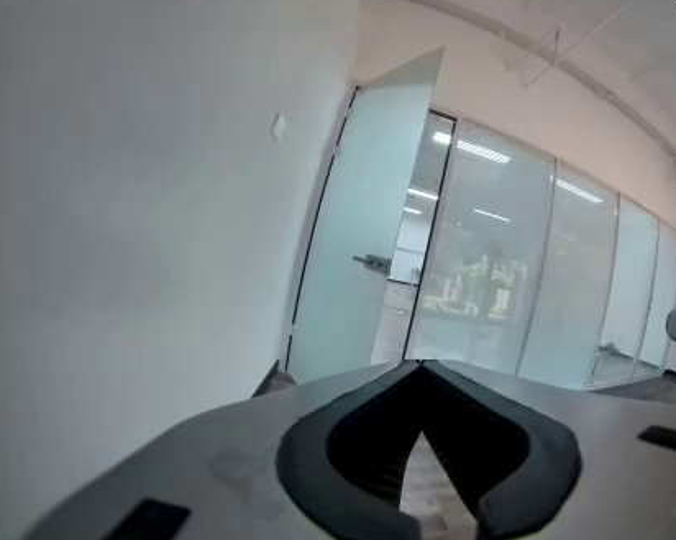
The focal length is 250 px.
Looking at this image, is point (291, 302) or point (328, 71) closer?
point (328, 71)

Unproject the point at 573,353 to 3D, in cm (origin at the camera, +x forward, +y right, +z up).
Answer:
(177.6, 232.7, -98.0)

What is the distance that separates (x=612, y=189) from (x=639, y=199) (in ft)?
1.993

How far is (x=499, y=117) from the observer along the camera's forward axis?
1585mm

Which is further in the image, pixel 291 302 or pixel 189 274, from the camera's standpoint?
pixel 291 302

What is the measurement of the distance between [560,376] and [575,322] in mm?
610

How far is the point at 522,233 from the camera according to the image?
5.593 feet

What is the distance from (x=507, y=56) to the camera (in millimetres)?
1481

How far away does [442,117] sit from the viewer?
5.471 ft

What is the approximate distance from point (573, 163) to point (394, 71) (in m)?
1.988

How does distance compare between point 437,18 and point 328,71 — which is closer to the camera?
point 328,71

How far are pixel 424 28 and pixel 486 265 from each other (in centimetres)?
224.1

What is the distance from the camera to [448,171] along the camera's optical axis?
5.579 feet

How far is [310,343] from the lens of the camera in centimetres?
169.7

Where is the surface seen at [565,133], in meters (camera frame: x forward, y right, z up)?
(1.529, 2.165, 1.345)

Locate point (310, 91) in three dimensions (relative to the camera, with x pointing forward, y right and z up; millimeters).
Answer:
(1053, -178, 849)

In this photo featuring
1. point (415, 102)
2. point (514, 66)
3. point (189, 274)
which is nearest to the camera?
point (189, 274)

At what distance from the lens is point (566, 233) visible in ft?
5.436

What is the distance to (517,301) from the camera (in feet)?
5.823

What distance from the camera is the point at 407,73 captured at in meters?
1.181

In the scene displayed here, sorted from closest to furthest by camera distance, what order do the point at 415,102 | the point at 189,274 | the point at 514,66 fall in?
the point at 189,274
the point at 415,102
the point at 514,66

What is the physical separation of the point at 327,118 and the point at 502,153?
1.488 m

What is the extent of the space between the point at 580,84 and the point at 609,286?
94.68 inches
